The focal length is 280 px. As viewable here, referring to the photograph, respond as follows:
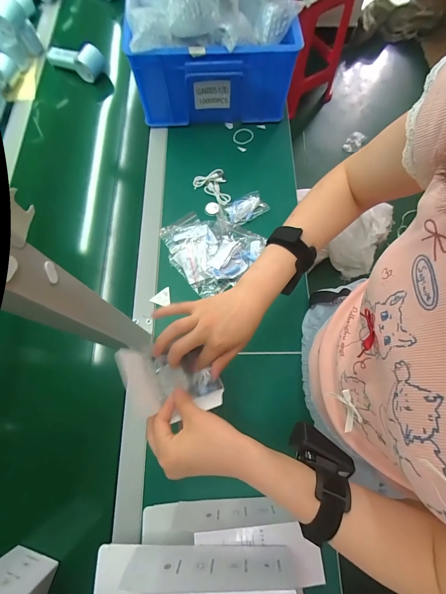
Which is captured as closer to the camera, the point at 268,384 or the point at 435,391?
the point at 435,391

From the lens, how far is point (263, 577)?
303 mm

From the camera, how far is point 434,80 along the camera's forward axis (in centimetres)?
20.5

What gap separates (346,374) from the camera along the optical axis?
0.944ft

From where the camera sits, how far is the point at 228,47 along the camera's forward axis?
514 millimetres

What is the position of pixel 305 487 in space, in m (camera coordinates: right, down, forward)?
(0.078, 0.179, 0.260)

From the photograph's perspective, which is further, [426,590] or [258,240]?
[258,240]

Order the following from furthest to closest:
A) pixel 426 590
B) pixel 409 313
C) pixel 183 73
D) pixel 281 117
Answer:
pixel 281 117
pixel 183 73
pixel 426 590
pixel 409 313

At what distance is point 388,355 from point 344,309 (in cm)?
14.1

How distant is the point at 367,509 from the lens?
0.27 metres

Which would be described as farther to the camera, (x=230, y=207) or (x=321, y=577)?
(x=230, y=207)

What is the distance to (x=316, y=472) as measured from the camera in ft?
0.92

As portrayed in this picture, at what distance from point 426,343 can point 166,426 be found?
0.781 ft

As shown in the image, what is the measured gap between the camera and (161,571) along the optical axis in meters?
0.32

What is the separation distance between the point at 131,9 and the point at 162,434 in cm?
70.0

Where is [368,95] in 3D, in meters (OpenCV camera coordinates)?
(0.965, -1.336, 1.832)

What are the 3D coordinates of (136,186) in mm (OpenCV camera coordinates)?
(-251, -320, 803)

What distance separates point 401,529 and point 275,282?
26.2 cm

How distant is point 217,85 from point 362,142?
4.750 ft

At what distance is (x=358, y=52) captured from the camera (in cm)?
205.2

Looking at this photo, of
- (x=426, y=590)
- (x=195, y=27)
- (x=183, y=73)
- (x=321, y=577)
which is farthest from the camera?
(x=183, y=73)

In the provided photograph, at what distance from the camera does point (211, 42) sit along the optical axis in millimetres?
535

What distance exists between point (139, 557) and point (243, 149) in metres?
0.76
